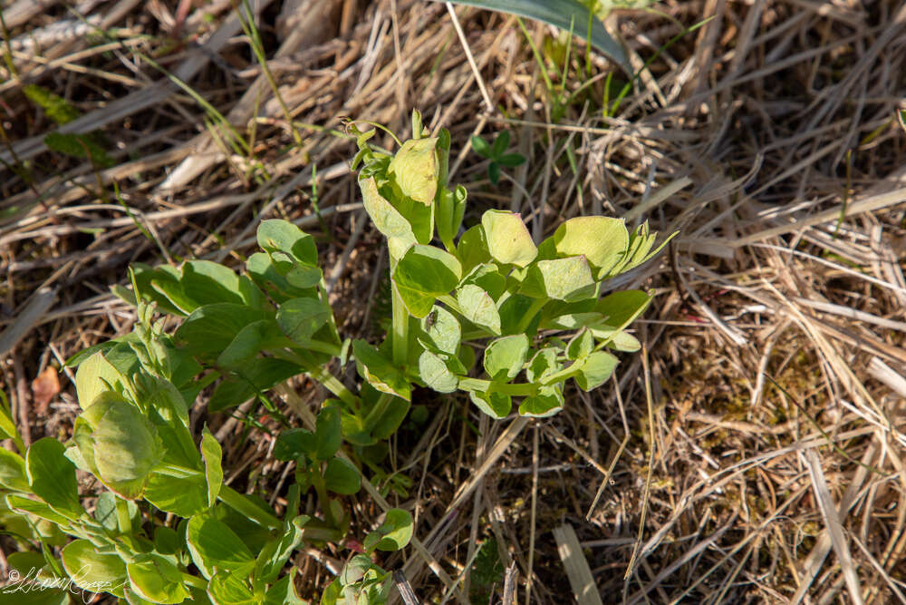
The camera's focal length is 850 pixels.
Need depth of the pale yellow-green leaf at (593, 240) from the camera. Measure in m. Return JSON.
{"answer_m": 0.327}
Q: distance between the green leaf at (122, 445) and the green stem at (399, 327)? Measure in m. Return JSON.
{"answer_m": 0.128}
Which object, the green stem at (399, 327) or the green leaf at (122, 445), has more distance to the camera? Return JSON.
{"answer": "green stem"}
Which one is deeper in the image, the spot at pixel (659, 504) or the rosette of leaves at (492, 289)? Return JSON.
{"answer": "spot at pixel (659, 504)"}
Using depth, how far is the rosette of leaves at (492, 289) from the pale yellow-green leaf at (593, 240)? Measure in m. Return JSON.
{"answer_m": 0.045}
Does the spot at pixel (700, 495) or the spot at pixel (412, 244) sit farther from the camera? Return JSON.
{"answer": "spot at pixel (700, 495)"}
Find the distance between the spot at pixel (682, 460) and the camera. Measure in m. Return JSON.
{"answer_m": 0.469}
